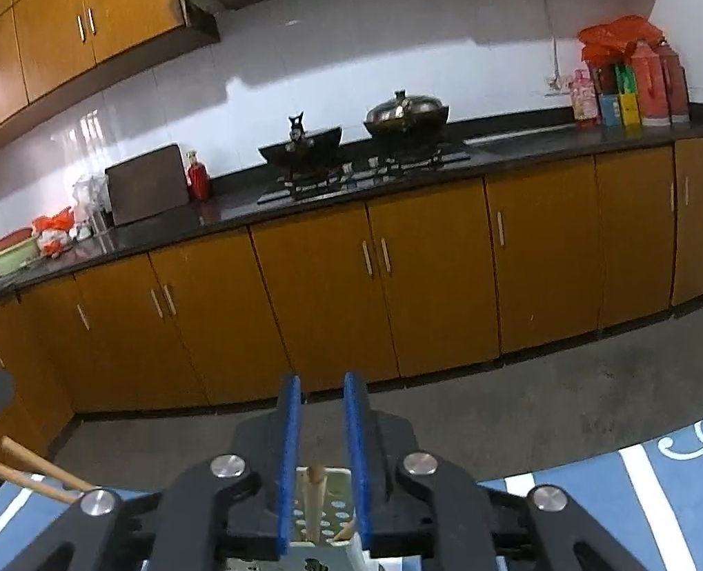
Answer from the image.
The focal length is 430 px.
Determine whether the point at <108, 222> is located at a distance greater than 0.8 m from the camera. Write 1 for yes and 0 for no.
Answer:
1
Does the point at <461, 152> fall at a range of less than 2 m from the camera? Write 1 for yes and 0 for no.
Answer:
1
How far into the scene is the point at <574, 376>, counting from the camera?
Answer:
It's roughly 1.38 m from the lens.
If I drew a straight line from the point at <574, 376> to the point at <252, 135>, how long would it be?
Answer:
It's about 1.65 m.
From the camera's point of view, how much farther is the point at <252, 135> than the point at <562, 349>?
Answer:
Roughly 0.23 m farther from the camera.
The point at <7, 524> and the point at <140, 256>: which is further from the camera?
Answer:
That would be the point at <140, 256>.
